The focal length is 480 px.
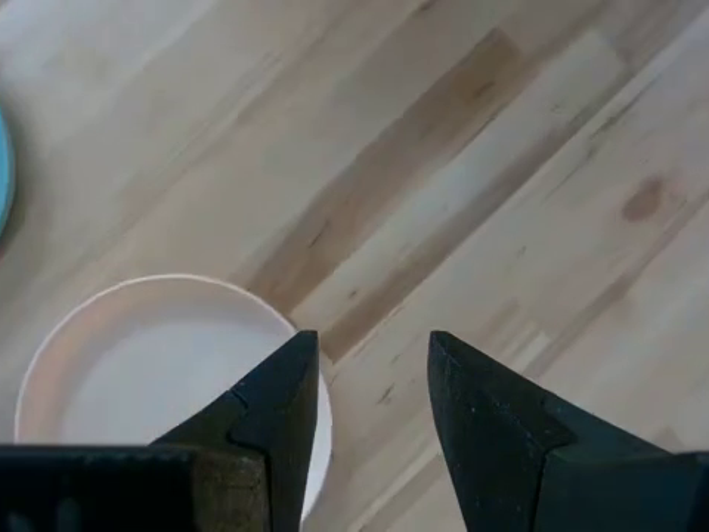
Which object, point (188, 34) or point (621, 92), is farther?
point (621, 92)

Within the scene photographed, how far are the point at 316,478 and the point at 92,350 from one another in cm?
16.2

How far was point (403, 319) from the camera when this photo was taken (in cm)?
31.3

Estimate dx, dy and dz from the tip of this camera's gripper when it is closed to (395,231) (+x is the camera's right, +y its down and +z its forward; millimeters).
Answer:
(20, -43, 204)

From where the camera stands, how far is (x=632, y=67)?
1.084ft

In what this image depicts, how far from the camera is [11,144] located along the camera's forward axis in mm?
280

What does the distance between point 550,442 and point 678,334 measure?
0.333 metres

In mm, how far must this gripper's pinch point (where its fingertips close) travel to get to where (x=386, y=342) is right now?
205

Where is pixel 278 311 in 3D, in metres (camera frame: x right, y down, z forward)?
(-0.049, 0.029, 0.306)

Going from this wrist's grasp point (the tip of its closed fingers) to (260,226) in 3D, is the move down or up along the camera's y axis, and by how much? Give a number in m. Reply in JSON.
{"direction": "up", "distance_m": 0.045}

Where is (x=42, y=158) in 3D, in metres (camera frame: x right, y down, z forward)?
(-0.199, -0.068, 0.294)

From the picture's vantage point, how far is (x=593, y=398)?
32.4 centimetres

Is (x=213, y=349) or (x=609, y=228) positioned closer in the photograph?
(x=213, y=349)

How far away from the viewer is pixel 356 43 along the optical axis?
0.314m

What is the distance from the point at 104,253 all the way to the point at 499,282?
10.11 inches

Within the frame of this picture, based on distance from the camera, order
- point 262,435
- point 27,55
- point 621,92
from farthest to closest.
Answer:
point 621,92 > point 27,55 > point 262,435

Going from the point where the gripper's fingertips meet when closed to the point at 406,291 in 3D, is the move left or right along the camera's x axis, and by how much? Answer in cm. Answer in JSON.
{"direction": "right", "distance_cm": 2.8}

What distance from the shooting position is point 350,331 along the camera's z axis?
0.310 metres

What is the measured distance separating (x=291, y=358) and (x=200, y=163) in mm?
247

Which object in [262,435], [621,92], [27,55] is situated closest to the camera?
[262,435]

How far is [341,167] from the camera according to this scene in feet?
1.022

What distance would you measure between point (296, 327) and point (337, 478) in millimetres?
101

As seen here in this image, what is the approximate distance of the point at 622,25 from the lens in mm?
330

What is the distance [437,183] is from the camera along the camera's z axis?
0.317 metres

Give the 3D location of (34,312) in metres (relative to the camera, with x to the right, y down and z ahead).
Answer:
(-0.203, 0.030, 0.293)

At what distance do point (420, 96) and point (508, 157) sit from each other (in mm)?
71
